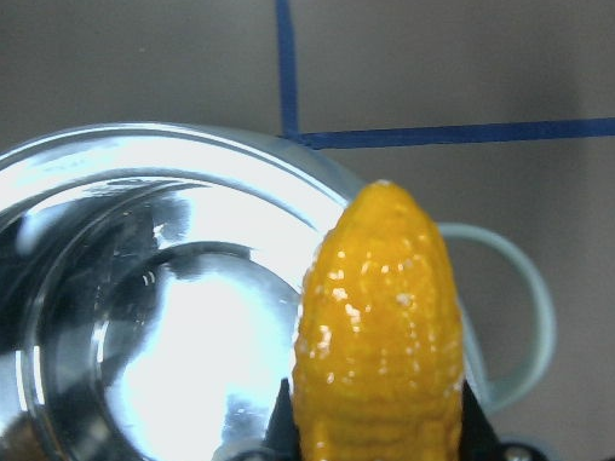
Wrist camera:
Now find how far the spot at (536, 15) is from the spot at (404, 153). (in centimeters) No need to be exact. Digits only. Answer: 11
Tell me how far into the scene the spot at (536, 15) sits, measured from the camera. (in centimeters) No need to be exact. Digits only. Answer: 30
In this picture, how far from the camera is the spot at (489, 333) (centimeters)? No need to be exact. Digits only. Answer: 33
